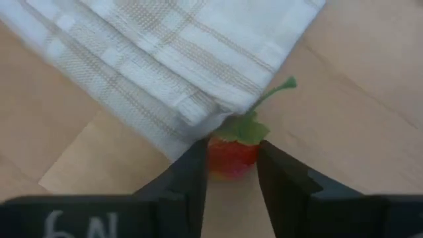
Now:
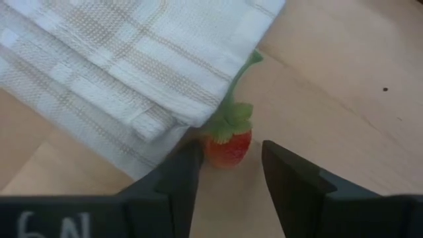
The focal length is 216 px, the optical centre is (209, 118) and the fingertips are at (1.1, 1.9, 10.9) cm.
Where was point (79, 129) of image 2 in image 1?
[126, 111]
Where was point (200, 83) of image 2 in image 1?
[243, 72]
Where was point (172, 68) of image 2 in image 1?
[216, 56]
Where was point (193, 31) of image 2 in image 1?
[237, 21]
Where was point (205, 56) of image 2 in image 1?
[248, 46]
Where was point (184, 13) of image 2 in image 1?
[229, 3]
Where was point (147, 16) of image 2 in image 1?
[192, 4]
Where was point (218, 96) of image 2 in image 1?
[261, 86]
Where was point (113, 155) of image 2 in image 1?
[156, 136]
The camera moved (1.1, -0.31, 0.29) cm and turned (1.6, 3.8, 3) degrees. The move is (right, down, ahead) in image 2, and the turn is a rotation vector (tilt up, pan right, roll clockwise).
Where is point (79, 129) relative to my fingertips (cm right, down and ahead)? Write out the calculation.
Match in image 1: (126, 111)
Lens distortion: small
Corrected for the turn = (126, 111) rotated by (-1.6, -3.8, -3) degrees = (109, 122)
Disparity in x = 109 - 79 = 30 px
Pixels from centre = 109 - 209 = -100 px
Depth = (focal length * move right - pixels from centre * move ahead) / disparity = (216 * 1.1 - (-100) * 0.29) / 30 = (237.6 - (-29)) / 30 = 266.6 / 30 = 8.9 cm
Right of the camera = (x - centre x) * depth / focal length = (79 - 209) * 8.9 / 216 = -5.4 cm
Down from the camera = (y - centre y) * depth / focal length = (129 - 118) * 8.9 / 216 = 0.5 cm
From the fingertips = (right, down, depth) - fingertips = (-5.4, 0.5, 8.9) - (1.1, 1.9, 10.9) = (-6.5, -1.4, -2.0) cm
Between the fingers? no
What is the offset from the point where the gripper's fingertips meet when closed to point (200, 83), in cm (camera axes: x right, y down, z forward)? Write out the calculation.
Match in image 1: (243, 72)
Lens distortion: small
Corrected for the turn = (243, 72) rotated by (-1.6, -3.8, -3) degrees = (226, 77)
Disparity in x = 226 - 200 = 26 px
Pixels from centre = 226 - 209 = 17 px
Depth = (focal length * move right - pixels from centre * move ahead) / disparity = (216 * 1.1 - 17 * 0.29) / 26 = (237.6 - 4.93) / 26 = 232.67 / 26 = 8.9 cm
Right of the camera = (x - centre x) * depth / focal length = (200 - 209) * 8.9 / 216 = -0.4 cm
Down from the camera = (y - centre y) * depth / focal length = (83 - 118) * 8.9 / 216 = -1.4 cm
From the fingertips = (right, down, depth) - fingertips = (-0.4, -1.4, 8.9) - (1.1, 1.9, 10.9) = (-1.5, -3.3, -2.0) cm
Between the fingers? no
